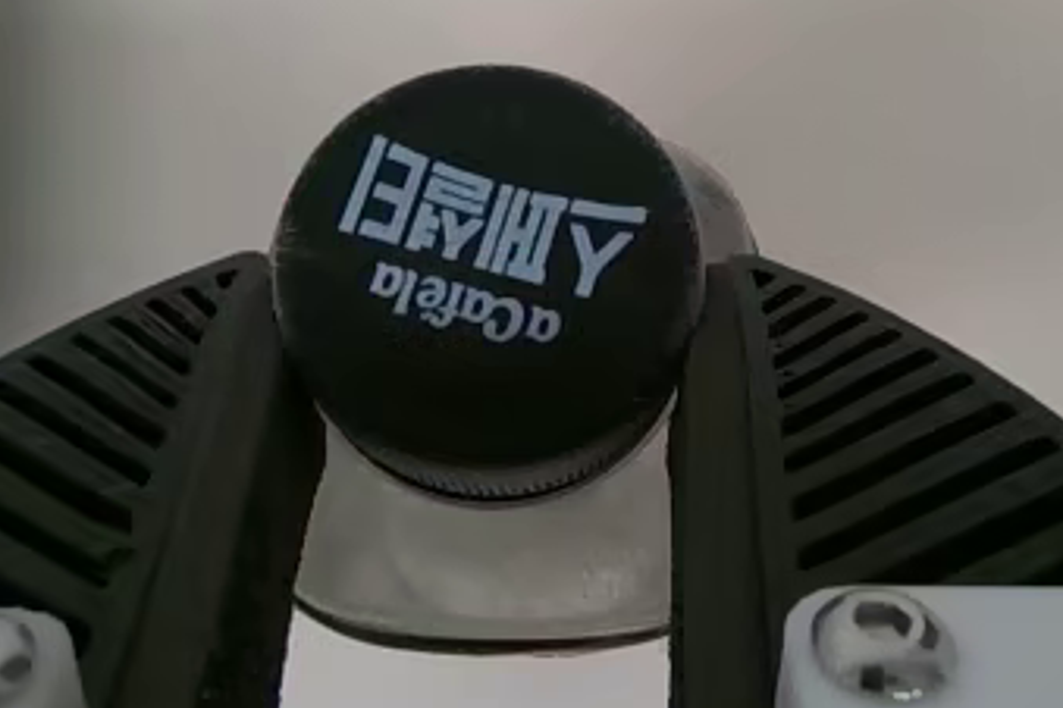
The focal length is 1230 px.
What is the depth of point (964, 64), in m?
0.325
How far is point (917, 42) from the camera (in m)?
0.326
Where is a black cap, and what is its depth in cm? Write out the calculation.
Location: (490, 245)
Endpoints: (487, 67), (487, 496)
Span in pixels = 496 - 67 = 429 px
True span ~ 4.0 cm
Depth = focal length * true span / span in pixels = 1230 * 4.0 / 429 = 11.5 cm
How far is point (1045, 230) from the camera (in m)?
0.310
